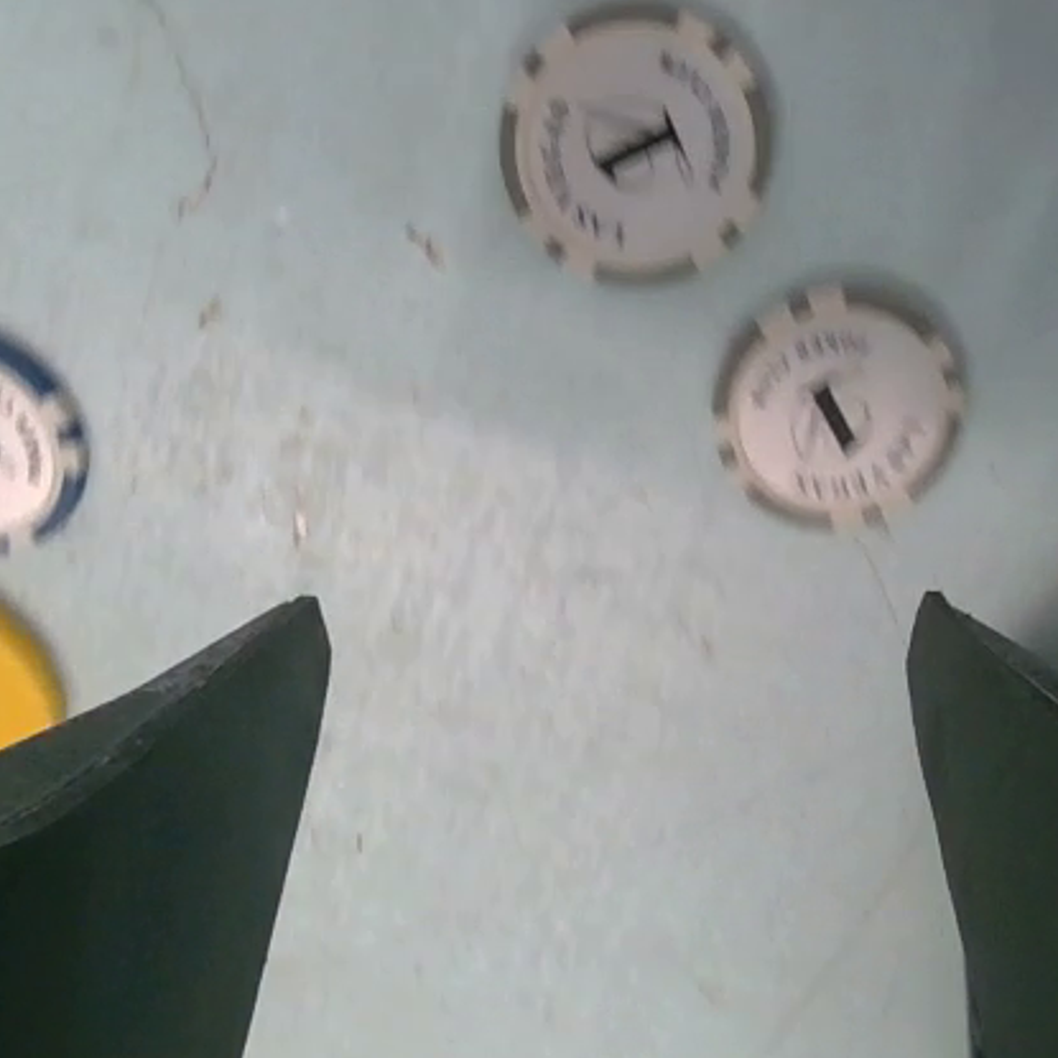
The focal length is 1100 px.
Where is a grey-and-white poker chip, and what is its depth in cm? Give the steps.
Location: (837, 398)
Edges: (724, 367), (954, 444)
Size in the image = √((954 - 724)² + (444 - 367)²) = 243 px
True size ≈ 4.0 cm
Depth = focal length · true size / size in the image = 1100 · 4.0 / 243 = 18.1 cm
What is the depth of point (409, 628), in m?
0.20
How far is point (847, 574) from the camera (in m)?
0.19
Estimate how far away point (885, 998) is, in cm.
23.1
